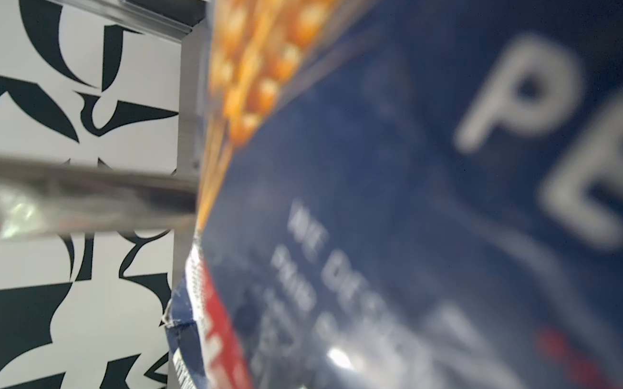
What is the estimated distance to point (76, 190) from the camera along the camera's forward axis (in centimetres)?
14.1

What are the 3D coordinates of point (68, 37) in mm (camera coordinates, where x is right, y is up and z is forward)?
(-411, 251, 613)

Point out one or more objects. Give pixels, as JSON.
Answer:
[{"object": "box", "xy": [451, 218]}]

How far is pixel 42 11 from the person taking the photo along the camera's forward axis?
1.938 ft

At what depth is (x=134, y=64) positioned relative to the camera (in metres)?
0.674

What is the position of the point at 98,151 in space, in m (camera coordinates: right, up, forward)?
(-0.394, 0.073, 0.653)

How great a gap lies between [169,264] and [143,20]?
46.1 centimetres

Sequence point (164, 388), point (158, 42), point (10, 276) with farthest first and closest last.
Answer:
point (164, 388) → point (158, 42) → point (10, 276)

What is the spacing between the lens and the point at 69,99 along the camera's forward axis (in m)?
0.622

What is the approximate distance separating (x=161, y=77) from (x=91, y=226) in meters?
0.636

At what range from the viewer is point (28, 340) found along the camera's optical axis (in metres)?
0.618

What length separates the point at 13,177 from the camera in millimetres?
129

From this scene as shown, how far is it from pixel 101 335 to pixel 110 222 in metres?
0.674

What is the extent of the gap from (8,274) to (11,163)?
629mm

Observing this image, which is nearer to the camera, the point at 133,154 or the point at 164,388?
the point at 133,154

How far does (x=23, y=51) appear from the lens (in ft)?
1.911

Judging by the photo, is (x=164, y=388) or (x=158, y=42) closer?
(x=158, y=42)

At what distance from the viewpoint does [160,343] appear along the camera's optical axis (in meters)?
0.753
